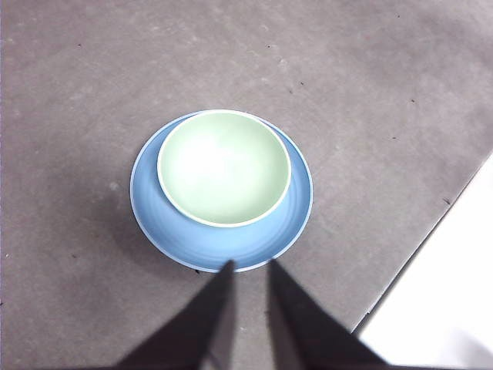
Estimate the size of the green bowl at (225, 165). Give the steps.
Actual size ≈ 14.5 cm
Edge pixels: (157, 168), (290, 168)
Size in pixels = 290 − 157 = 133 px
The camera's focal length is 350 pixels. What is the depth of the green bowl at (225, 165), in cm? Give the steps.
Depth = focal length × actual size / size in pixels = 350 × 14.5 / 133 = 38.2 cm
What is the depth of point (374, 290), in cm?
38.2
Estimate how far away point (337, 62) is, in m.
0.54
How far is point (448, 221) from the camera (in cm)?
43.3
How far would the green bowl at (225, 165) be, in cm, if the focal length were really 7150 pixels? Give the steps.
Depth = focal length × actual size / size in pixels = 7150 × 14.5 / 133 = 779.5 cm
